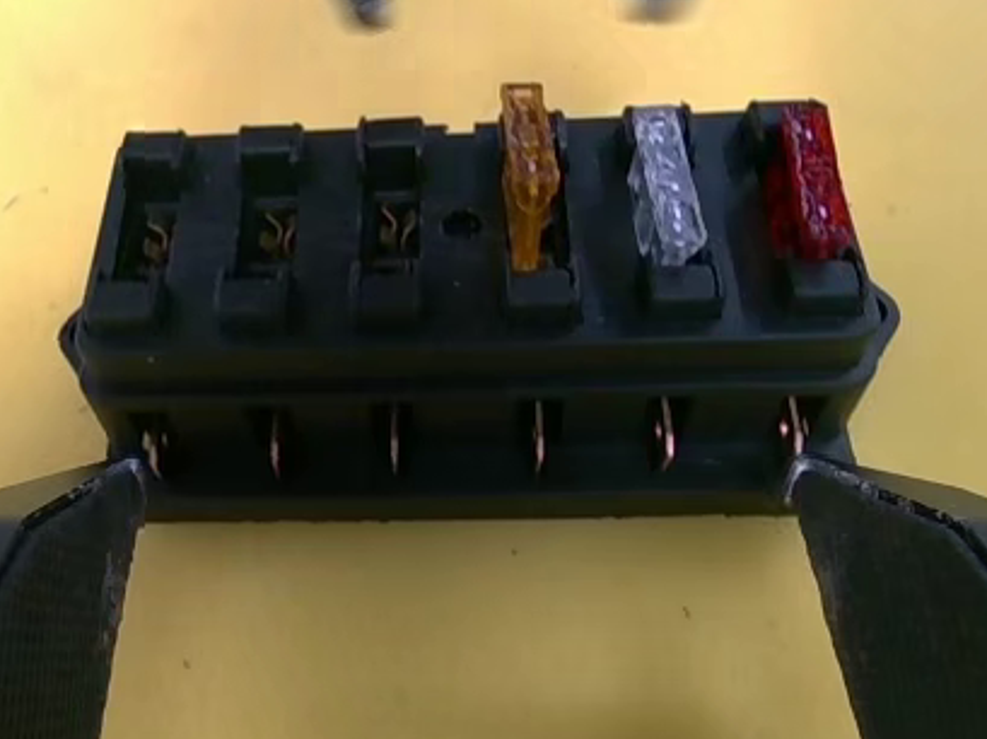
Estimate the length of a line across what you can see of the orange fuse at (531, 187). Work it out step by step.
Physical size ≈ 2.2 cm
Edges: (528, 82), (535, 270)
Size in pixels = √((535 − 528)² + (270 − 82)²) = 188 px
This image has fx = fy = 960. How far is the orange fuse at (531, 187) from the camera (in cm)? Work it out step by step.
Distance = focal length × physical size ÷ size in pixels = 960 × 2.2 ÷ 188 = 11.2 cm
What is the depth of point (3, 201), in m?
0.161
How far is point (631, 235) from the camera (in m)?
0.109
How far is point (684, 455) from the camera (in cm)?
11.4
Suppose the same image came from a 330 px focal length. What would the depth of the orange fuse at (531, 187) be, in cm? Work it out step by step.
Distance = focal length × physical size ÷ size in pixels = 330 × 2.2 ÷ 188 = 3.9 cm
